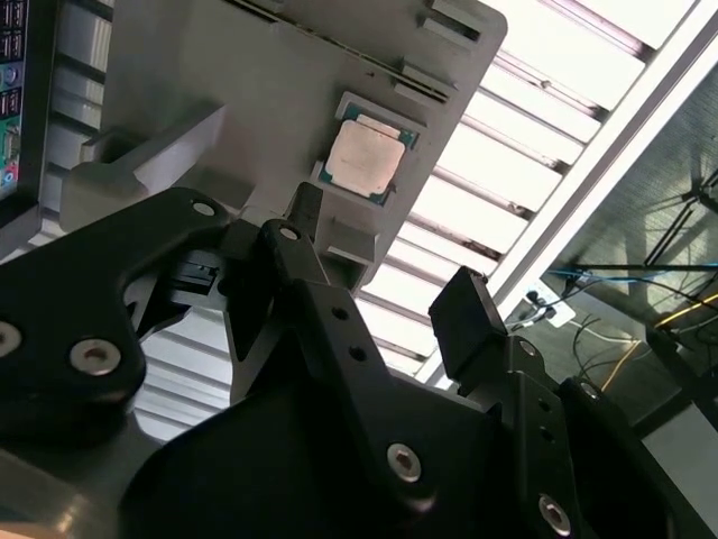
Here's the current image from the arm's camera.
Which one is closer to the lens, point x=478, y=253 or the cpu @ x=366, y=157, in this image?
the cpu @ x=366, y=157
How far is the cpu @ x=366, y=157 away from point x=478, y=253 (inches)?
4.8 in
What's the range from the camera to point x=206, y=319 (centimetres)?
39.0 cm
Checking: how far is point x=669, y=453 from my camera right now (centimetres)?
151.6 cm
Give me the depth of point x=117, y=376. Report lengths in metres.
0.061 m
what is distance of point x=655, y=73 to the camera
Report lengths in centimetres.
27.1 cm
